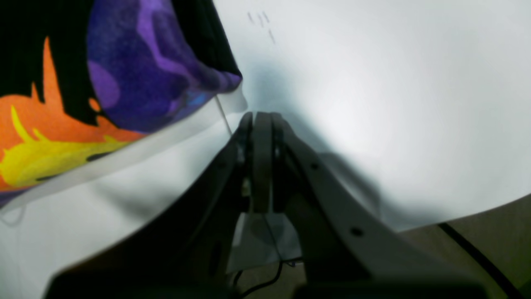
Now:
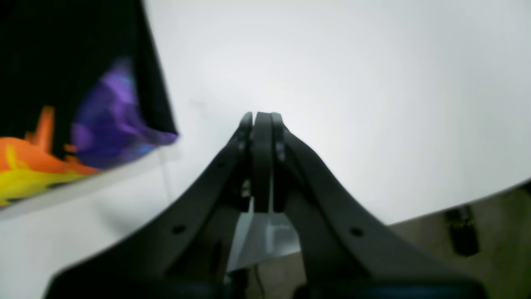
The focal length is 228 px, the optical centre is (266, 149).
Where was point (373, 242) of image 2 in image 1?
on the gripper
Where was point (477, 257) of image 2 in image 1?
out of view
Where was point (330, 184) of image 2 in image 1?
on the gripper
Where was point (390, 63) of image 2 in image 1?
out of view
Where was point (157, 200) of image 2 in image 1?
hidden
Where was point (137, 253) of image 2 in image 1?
on the gripper
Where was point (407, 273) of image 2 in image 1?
on the gripper
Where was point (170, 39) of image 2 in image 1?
out of view
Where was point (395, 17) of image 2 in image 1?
out of view
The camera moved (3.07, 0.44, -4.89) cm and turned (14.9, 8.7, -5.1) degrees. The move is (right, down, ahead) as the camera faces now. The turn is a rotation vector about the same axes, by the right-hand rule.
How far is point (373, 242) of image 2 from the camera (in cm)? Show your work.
In image 1: it moves with the camera, so can't triangulate
Depth ≈ 5.4 cm
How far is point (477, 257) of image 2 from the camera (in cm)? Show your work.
In image 1: out of view, so can't triangulate
Depth ≈ 86.8 cm
